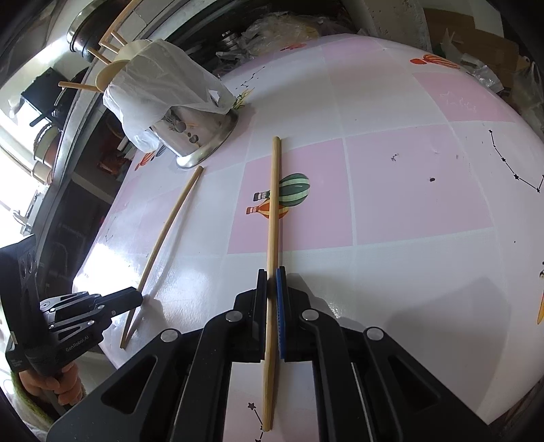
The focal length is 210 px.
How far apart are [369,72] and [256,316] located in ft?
0.90

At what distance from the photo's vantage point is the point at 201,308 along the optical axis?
152mm

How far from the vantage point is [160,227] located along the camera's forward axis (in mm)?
238

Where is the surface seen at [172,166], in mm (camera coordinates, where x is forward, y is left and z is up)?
(304, 157, 95)

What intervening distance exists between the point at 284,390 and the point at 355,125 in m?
0.21

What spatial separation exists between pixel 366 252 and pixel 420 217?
4.1cm

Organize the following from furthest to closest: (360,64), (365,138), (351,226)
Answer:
(360,64)
(365,138)
(351,226)

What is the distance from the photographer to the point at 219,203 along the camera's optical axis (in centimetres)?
19.7

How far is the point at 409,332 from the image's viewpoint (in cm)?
8.0

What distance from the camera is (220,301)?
14.6 cm

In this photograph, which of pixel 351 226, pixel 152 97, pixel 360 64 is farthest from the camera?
pixel 360 64

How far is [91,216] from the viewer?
1.23 metres

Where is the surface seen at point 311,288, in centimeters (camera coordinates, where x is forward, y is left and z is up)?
(11.9, -2.5, -3.8)

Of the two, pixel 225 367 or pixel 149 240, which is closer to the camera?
pixel 225 367

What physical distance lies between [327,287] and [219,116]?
240mm

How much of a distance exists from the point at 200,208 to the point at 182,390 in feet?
0.59

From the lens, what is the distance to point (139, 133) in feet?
0.68

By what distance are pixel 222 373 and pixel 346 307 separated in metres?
0.08

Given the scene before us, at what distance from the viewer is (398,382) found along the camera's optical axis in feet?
0.15

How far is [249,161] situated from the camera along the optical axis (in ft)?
0.67

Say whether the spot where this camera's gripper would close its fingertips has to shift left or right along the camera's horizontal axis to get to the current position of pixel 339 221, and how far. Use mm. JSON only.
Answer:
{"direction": "right", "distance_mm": 44}

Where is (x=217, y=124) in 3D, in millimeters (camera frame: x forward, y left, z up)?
(244, 68, 129)

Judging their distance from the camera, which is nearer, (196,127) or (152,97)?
(152,97)

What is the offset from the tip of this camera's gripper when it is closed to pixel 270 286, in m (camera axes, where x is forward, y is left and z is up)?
(-0.002, 0.000, -0.002)

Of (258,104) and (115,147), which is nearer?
(258,104)

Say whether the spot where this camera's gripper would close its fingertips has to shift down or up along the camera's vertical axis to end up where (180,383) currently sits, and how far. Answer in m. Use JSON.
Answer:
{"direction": "down", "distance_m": 0.020}

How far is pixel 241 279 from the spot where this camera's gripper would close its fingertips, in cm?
2.7
